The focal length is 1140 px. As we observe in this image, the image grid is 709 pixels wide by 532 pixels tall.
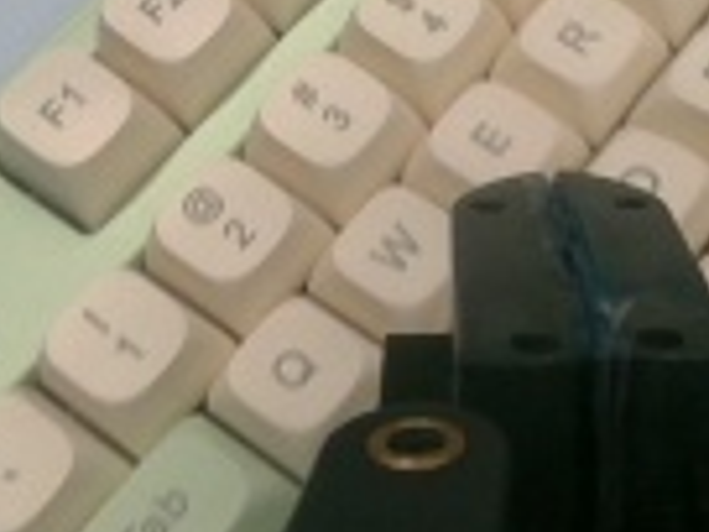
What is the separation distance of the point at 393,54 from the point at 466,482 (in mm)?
84

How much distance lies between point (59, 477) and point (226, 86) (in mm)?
57

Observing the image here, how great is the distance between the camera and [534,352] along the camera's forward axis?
0.086 m

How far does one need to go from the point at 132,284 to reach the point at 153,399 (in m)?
0.014

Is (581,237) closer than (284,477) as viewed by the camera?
Yes

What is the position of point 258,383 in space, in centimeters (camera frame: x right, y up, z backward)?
(-1.1, -1.4, -13.1)

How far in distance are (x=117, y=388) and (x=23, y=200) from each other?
1.41 inches

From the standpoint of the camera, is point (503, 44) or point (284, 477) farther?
point (503, 44)

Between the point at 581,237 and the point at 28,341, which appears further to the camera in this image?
the point at 28,341

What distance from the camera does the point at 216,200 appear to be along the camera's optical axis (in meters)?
0.140

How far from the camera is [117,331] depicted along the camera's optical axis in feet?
0.441

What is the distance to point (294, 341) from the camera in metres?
0.132

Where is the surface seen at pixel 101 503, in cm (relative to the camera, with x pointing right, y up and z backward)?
(-2.8, -2.7, -13.0)

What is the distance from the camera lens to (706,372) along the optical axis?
8.1cm

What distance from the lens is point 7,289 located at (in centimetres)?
14.9

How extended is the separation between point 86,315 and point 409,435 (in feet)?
0.218

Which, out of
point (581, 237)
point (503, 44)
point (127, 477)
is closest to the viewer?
point (581, 237)

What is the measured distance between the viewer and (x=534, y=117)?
0.463 feet

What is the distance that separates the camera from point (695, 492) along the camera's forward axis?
0.082 metres

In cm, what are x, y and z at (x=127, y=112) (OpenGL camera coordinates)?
(-2.8, 1.9, -14.8)

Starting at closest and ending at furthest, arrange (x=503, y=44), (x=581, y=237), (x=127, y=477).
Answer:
(x=581, y=237) → (x=127, y=477) → (x=503, y=44)

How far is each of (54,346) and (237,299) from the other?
0.83 inches

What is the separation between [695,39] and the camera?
5.65 inches
